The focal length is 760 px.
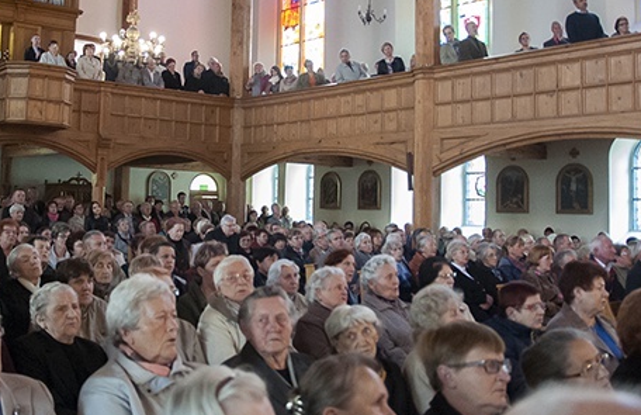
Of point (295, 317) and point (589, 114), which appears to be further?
point (589, 114)

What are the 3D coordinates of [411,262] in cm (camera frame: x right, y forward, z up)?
(94, 787, -57)

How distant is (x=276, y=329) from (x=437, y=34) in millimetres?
9588

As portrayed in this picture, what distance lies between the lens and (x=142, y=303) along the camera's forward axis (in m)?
2.71

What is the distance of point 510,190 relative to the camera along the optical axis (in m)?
14.4

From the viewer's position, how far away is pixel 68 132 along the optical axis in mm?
13043

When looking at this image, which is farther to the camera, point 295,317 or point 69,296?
point 295,317

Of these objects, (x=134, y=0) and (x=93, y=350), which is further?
(x=134, y=0)

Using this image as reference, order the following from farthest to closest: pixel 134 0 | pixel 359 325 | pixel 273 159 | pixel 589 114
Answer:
pixel 134 0 → pixel 273 159 → pixel 589 114 → pixel 359 325

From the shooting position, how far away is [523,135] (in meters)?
10.6

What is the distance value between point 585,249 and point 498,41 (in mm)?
7595

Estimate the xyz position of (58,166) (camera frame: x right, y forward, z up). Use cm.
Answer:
(-594, 1694, 92)

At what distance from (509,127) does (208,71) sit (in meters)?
6.45

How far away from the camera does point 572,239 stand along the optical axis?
10119 millimetres

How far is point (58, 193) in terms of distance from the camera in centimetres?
1652

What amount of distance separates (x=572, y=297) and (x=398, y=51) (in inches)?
487

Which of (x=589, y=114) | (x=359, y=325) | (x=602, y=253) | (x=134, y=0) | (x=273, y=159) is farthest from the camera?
(x=134, y=0)

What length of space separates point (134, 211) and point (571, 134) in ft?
23.7

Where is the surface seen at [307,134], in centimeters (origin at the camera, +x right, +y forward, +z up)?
(-24, 1354, 131)

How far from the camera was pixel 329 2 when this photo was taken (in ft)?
57.6

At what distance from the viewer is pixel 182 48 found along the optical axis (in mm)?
18227

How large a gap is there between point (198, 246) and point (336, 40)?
1282 centimetres

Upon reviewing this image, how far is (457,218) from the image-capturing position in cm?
1564
